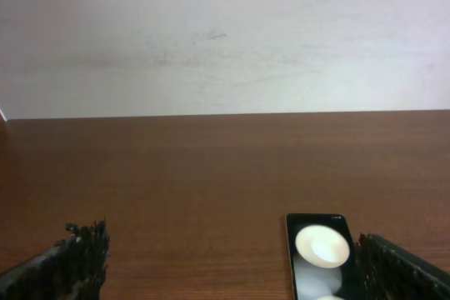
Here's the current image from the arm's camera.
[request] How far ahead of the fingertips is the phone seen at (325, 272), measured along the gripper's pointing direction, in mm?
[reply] The phone seen at (325, 272) is 119 mm ahead.
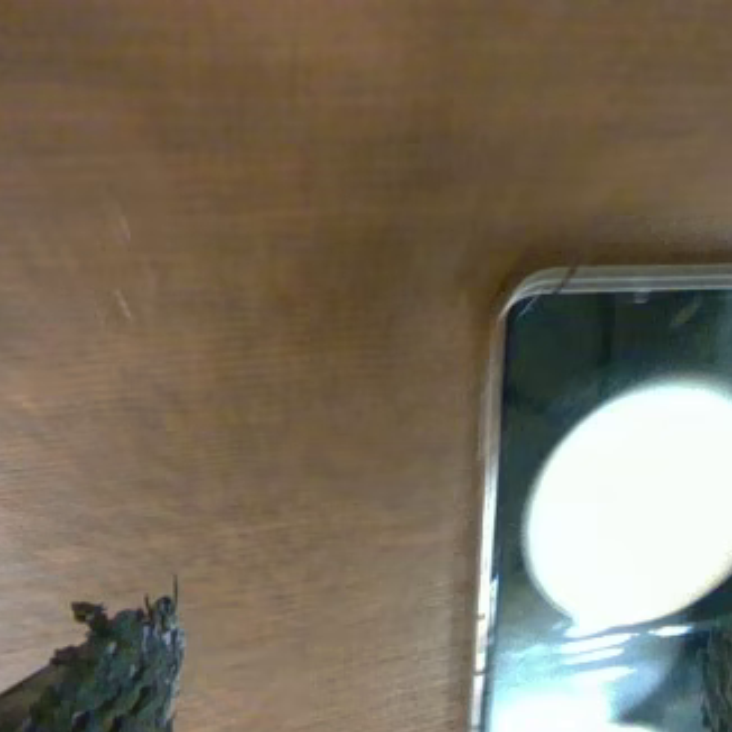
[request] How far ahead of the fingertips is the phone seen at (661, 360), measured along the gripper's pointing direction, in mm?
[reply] The phone seen at (661, 360) is 56 mm ahead.
